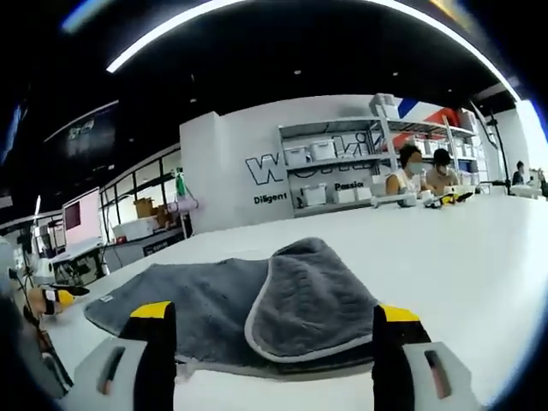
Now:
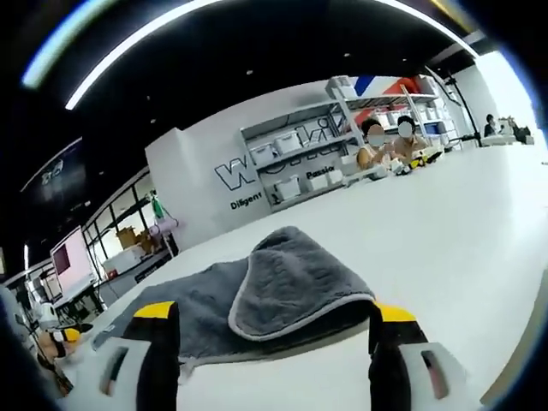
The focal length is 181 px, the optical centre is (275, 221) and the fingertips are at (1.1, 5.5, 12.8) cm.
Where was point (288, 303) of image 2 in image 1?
[311, 325]
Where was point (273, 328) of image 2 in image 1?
[293, 351]
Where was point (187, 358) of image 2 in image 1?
[188, 358]
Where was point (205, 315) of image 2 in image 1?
[215, 315]
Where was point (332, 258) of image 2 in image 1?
[360, 284]
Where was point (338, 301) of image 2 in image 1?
[367, 337]
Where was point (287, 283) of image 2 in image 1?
[310, 302]
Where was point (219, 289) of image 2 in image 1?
[233, 289]
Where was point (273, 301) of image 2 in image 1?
[294, 319]
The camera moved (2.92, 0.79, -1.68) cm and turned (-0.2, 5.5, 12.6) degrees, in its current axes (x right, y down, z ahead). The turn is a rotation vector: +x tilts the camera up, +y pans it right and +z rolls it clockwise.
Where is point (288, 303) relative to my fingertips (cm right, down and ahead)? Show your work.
Match in image 1: (311, 325)
Lens distortion: too large to triangulate
Depth ≈ 18.1 cm
Right of the camera ≈ 1.5 cm
Down from the camera ≈ 8.9 cm
From the fingertips = (right, down, depth) − fingertips = (1.5, 8.9, 18.1) − (1.1, 5.5, 12.8) = (0.4, 3.4, 5.3) cm
Between the fingers? no
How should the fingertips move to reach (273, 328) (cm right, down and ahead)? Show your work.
Match in image 1: (293, 351)
Lens distortion: too large to triangulate
Depth ≈ 14.6 cm
Right of the camera ≈ -0.2 cm
Down from the camera ≈ 9.9 cm
From the fingertips = (right, down, depth) − fingertips = (-0.2, 9.9, 14.6) − (1.1, 5.5, 12.8) = (-1.3, 4.4, 1.8) cm
Between the fingers? no
